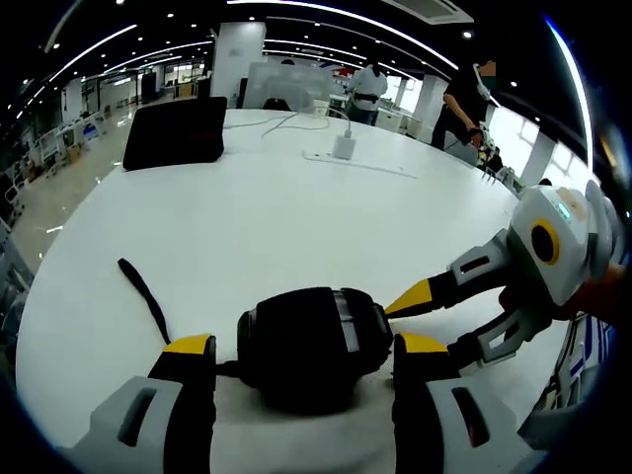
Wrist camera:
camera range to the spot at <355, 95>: 223 cm
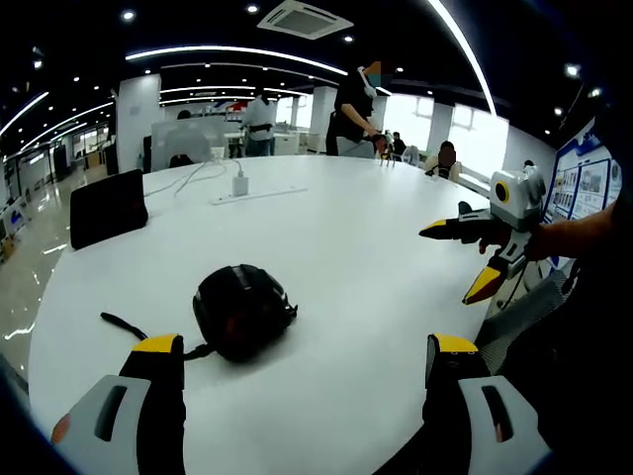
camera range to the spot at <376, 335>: 23 cm
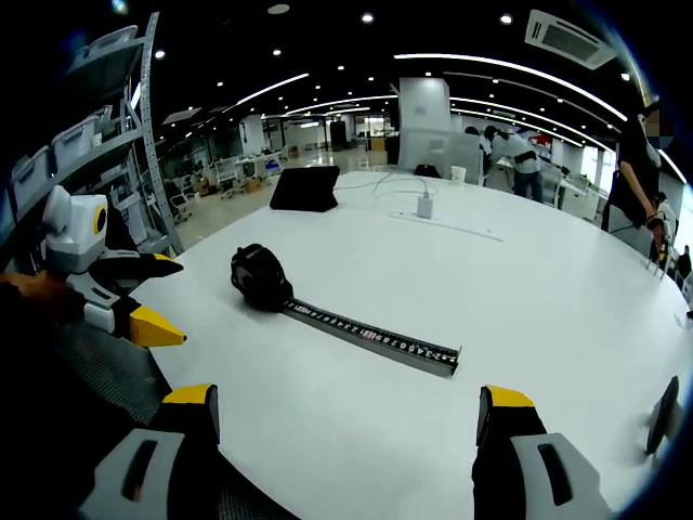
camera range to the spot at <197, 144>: 413 cm
